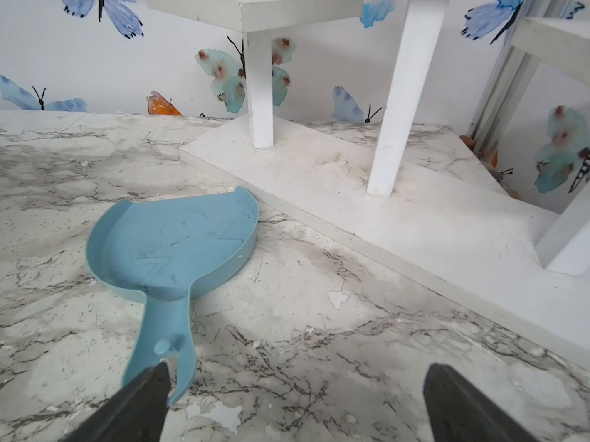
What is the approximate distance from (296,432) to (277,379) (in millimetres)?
29

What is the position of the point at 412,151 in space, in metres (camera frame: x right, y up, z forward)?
(0.161, 0.089, 0.390)

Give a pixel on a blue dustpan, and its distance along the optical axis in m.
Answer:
(173, 244), 0.248 m

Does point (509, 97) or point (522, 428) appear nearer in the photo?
point (522, 428)

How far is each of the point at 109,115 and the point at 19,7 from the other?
0.155 m

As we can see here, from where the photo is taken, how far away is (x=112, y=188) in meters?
0.308

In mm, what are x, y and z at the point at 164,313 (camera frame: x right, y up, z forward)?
(-86, -56, 180)

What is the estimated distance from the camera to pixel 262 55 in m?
0.285

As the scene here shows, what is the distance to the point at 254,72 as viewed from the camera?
0.291m

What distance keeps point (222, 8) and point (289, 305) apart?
211 mm

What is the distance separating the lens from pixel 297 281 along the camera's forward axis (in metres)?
0.230

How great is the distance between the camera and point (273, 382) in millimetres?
175

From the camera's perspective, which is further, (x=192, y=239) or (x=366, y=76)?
(x=366, y=76)

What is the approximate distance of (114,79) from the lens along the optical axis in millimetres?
437

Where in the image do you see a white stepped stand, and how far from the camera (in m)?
(428, 237), 0.257 m

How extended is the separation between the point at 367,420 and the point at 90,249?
234mm

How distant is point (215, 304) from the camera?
0.691 feet

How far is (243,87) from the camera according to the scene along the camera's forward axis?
449mm

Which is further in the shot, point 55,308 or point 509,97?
point 509,97
